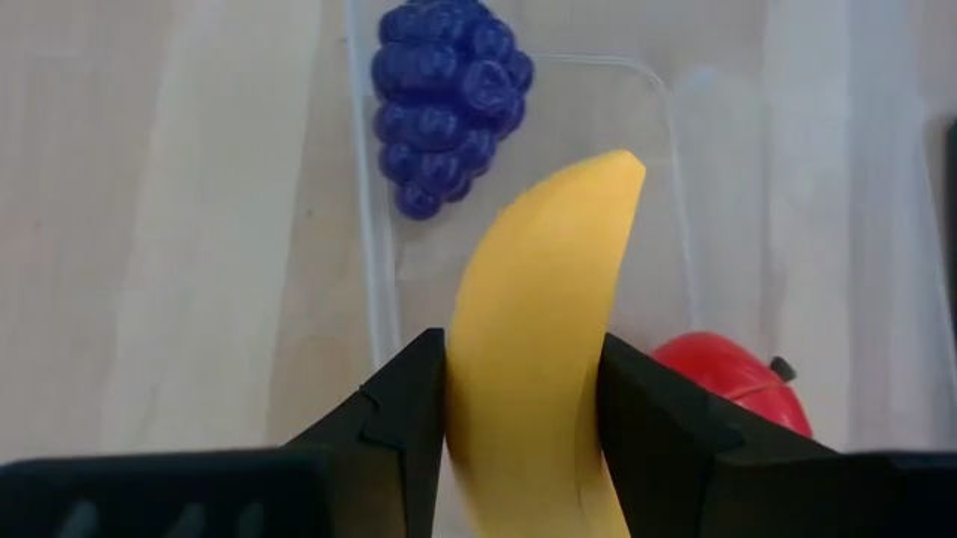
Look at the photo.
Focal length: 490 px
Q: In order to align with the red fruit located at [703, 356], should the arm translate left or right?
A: right
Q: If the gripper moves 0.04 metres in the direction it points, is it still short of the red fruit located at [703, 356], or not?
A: nope
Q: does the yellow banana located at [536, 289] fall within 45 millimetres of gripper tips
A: yep
